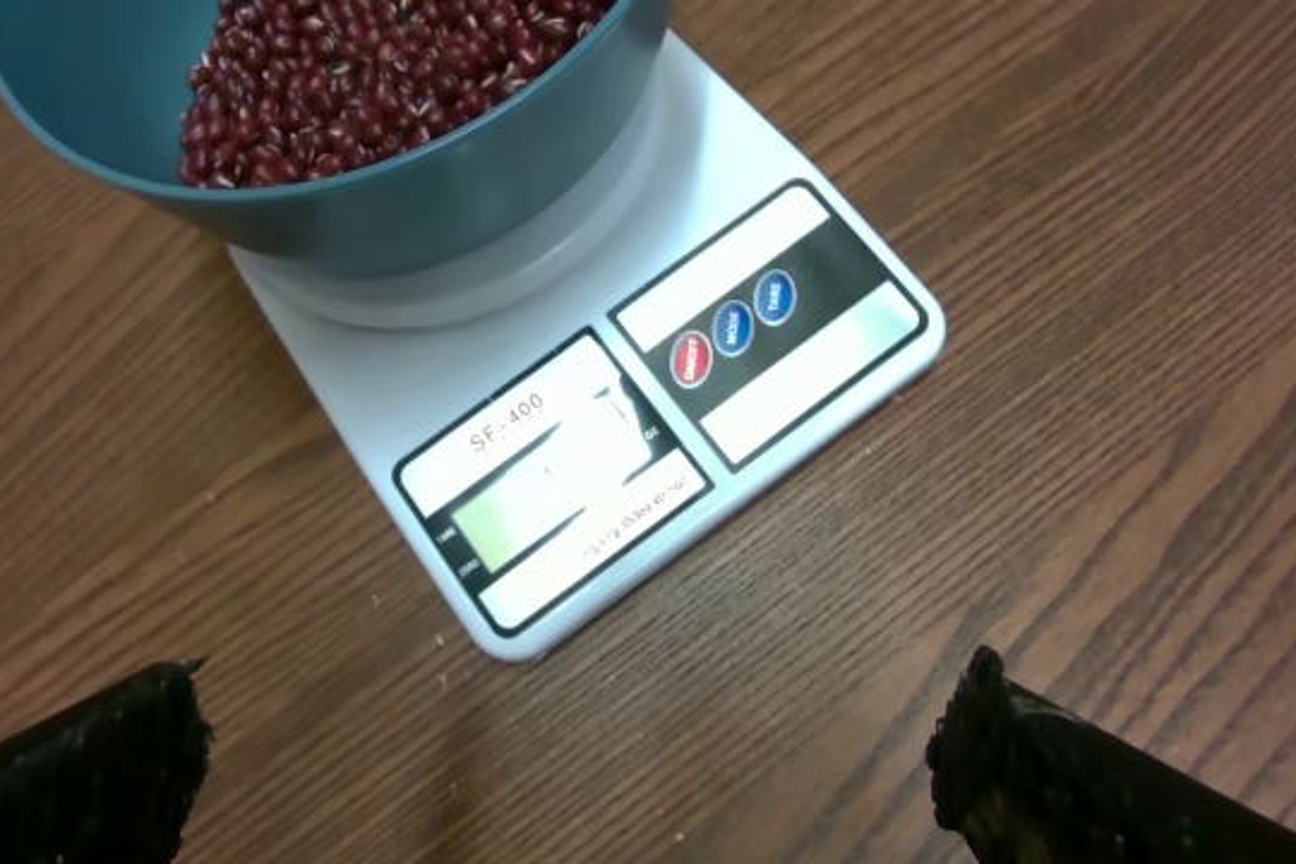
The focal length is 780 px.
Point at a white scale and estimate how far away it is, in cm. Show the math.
Location: (574, 385)
Edge pixels: (363, 468), (810, 165)
Apparent size = sqrt((810 - 363)**2 + (468 - 165)**2) = 540 px
True size ~ 15.0 cm
Depth = focal length * true size / apparent size = 780 * 15.0 / 540 = 21.7 cm
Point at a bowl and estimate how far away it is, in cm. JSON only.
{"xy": [90, 58], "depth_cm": 19.9}
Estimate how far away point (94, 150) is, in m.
0.18
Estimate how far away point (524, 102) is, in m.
0.14
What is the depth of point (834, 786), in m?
0.19
